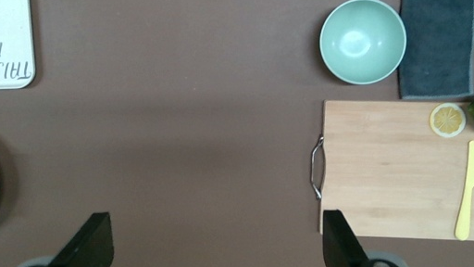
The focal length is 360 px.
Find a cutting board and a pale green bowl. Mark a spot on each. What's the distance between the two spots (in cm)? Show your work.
Cutting board: pixel (394, 176), depth ≈ 61.0 cm
Pale green bowl: pixel (364, 33), depth ≈ 59.0 cm
Difference across the image ≈ 24.8 cm
Depth difference = 61.0 - 59.0 = 2.0 cm
Total distance = sqrt(difference across the image^2 + depth difference^2) = sqrt(24.8^2 + 2.0^2) = 24.9 cm
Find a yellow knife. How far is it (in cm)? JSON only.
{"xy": [473, 168], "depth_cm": 60.1}
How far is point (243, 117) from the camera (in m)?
0.626
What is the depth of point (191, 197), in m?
0.643
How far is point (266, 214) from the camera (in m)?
0.637
